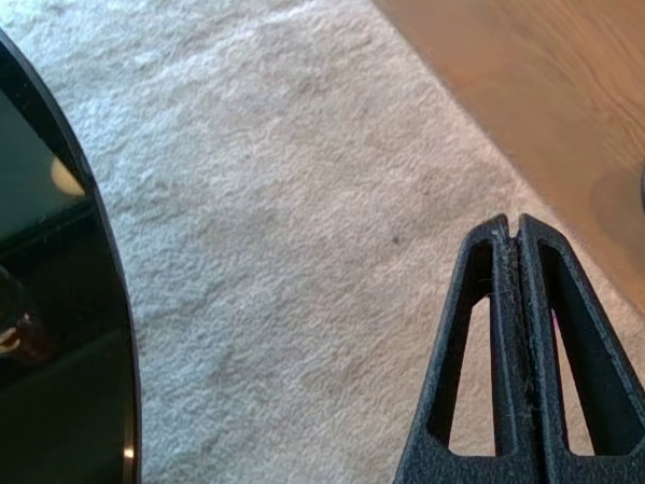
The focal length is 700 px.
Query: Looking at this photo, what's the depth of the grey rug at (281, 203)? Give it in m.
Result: 0.904
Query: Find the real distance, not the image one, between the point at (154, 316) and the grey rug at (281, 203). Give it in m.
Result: 0.201
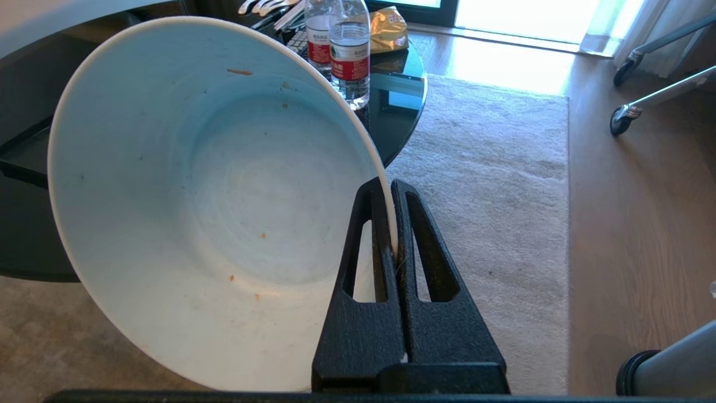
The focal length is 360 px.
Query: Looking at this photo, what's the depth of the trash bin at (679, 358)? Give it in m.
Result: 0.634
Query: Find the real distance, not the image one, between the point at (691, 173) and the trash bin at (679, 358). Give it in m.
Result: 0.790
